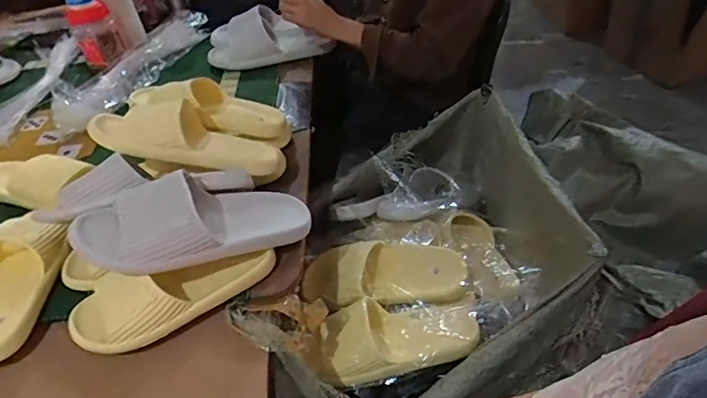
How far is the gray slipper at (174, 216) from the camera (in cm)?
61.3
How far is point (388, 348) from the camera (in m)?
0.66
